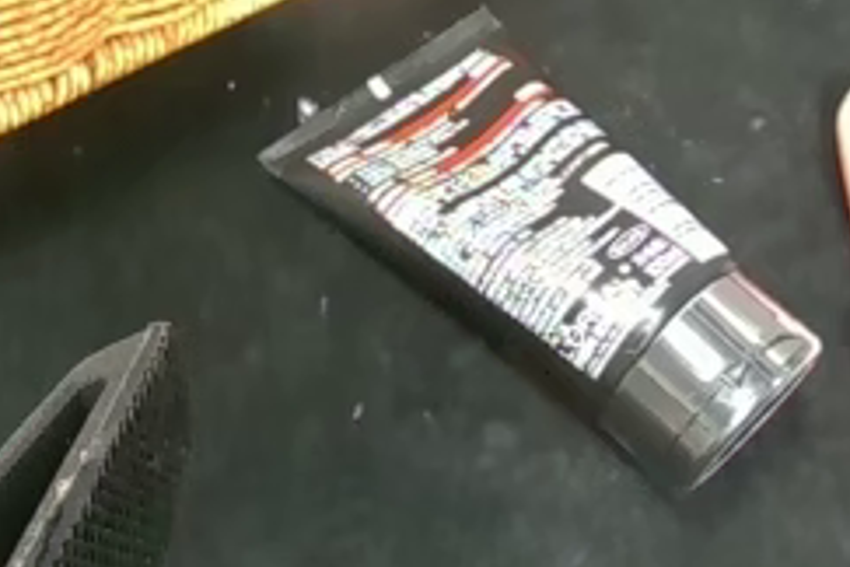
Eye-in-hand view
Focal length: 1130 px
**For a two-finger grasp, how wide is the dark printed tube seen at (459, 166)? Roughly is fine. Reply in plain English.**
A gripper closing on the dark printed tube seen at (459, 166) needs an opening of about 52 mm.

